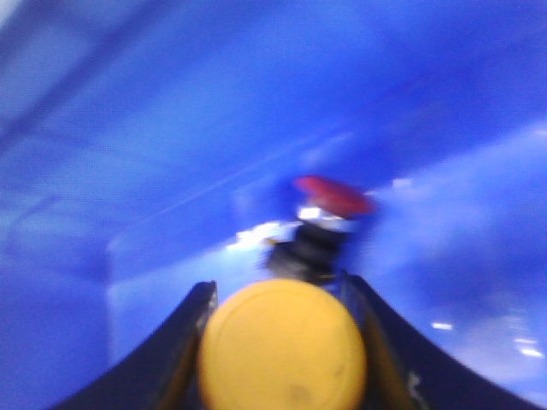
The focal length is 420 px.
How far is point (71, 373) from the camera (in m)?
0.293
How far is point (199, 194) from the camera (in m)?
0.298
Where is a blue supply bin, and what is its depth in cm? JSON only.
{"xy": [162, 121], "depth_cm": 20.6}
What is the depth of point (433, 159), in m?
0.206
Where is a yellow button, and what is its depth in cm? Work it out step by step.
Position in the image: (282, 348)
Edge pixels: (201, 344), (362, 344)
Apparent size = 362 - 201 = 161 px
Actual size: about 3.4 cm
Depth = focal length * actual size / apparent size = 420 * 3.4 / 161 = 8.9 cm
